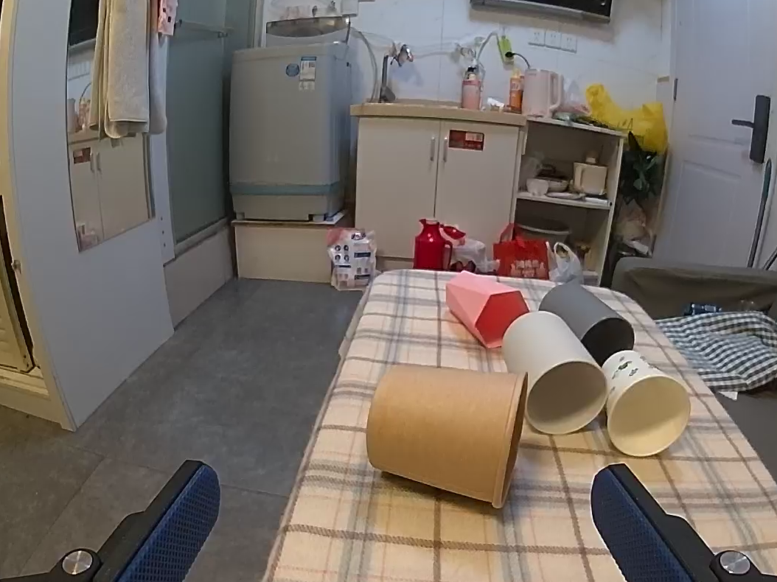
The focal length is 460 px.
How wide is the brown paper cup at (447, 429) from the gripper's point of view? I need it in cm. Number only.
9.2
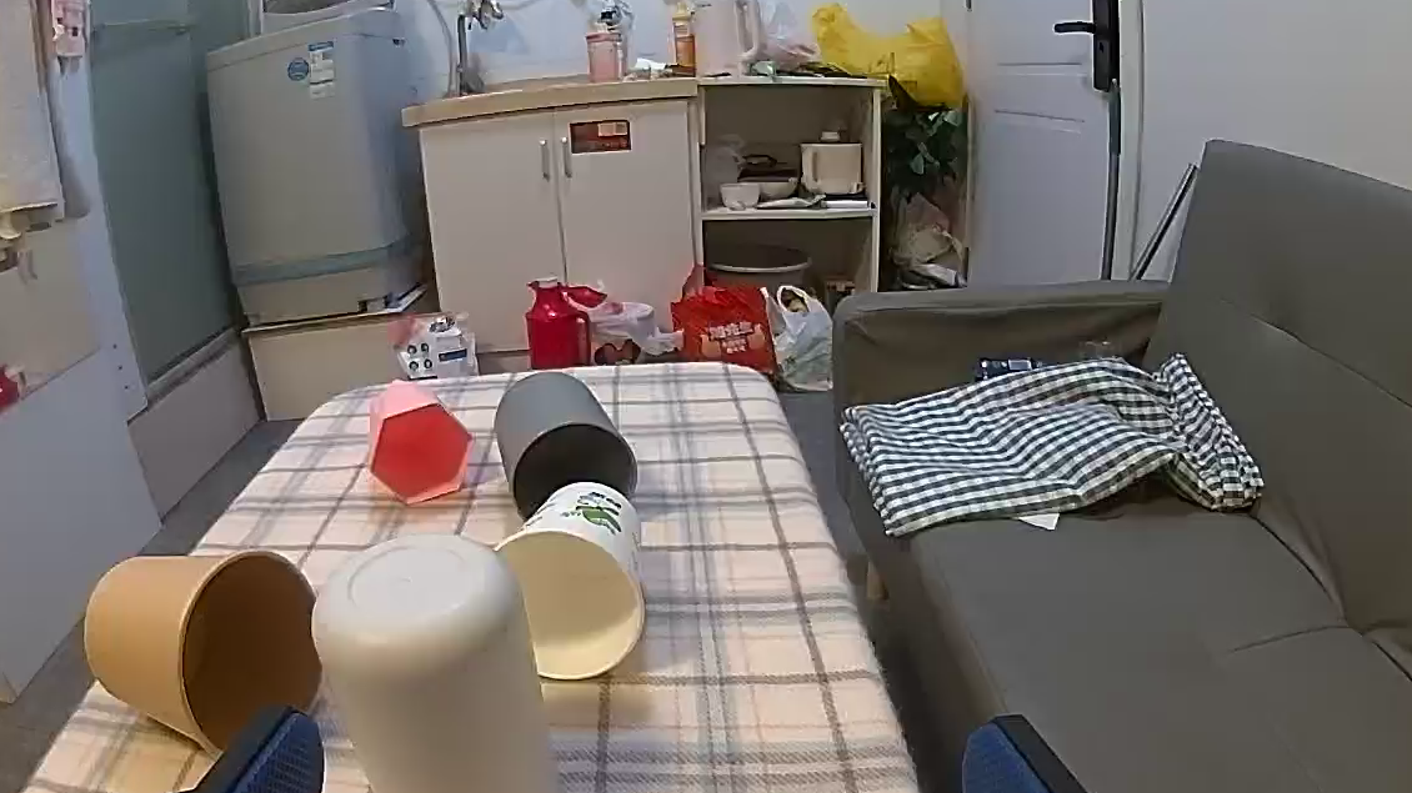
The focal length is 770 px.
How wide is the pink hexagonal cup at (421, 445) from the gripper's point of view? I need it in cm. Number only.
7.5
